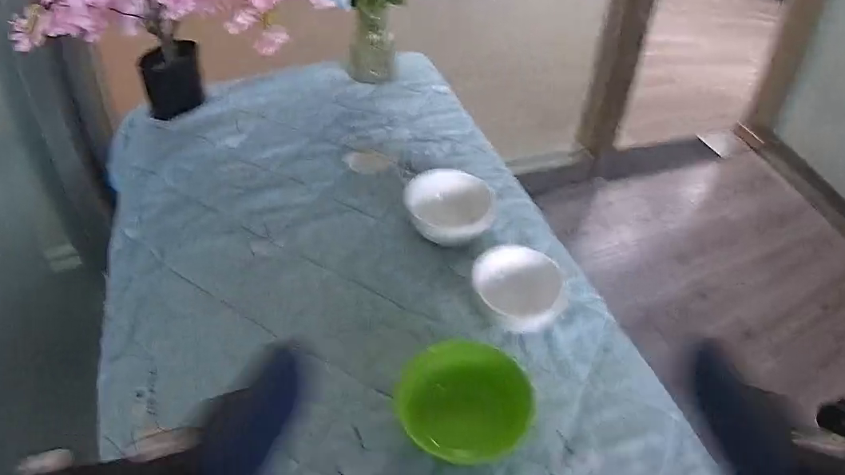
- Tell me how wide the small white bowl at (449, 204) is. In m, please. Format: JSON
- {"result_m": 0.121}
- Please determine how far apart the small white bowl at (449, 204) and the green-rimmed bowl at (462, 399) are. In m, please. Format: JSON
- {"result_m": 0.302}
